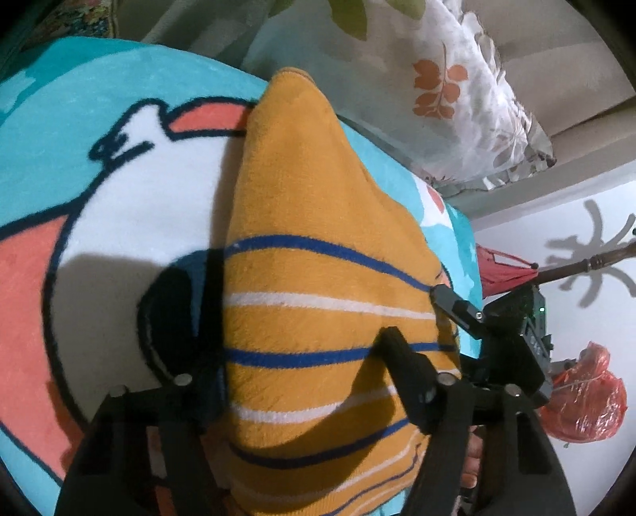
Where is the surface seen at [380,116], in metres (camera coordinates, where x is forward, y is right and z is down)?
(0.222, 0.070, -0.161)

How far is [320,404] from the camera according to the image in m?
0.08

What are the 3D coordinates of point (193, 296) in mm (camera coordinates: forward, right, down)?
(110, -60, 15)

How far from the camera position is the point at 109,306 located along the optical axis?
0.267 ft

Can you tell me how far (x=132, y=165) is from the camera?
97 mm

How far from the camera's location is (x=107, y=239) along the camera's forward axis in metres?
0.09

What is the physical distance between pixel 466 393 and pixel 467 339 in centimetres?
39.1

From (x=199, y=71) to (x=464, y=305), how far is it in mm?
271

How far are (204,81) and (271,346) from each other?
19.0 cm

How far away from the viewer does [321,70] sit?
0.17m

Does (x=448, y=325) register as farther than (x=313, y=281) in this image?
Yes

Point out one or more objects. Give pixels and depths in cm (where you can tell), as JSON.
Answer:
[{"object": "red plastic bag", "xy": [584, 397]}, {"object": "wooden rack", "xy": [576, 270]}, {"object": "folded orange garment", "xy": [310, 278], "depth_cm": 9.2}, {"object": "teal cartoon blanket", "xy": [48, 119]}]

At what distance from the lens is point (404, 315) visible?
0.13 meters

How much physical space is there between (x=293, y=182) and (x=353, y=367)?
0.270 ft

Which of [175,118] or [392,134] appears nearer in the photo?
[175,118]

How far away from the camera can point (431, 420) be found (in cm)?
6.3

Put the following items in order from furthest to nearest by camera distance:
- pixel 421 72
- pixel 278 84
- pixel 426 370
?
pixel 421 72 → pixel 278 84 → pixel 426 370

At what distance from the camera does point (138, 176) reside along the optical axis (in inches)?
3.91
